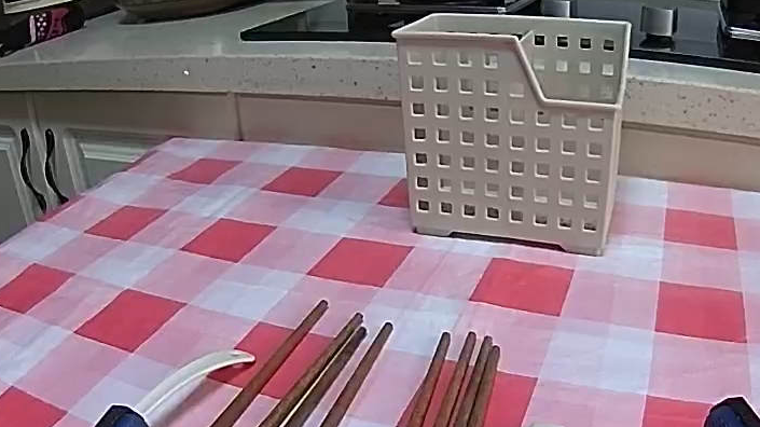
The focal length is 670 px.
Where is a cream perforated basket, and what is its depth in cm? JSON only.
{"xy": [510, 106], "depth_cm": 41.7}
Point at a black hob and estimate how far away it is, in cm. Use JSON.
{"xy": [695, 47], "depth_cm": 59.1}
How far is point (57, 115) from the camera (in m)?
0.807
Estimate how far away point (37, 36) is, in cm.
90.0
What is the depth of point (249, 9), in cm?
96.4
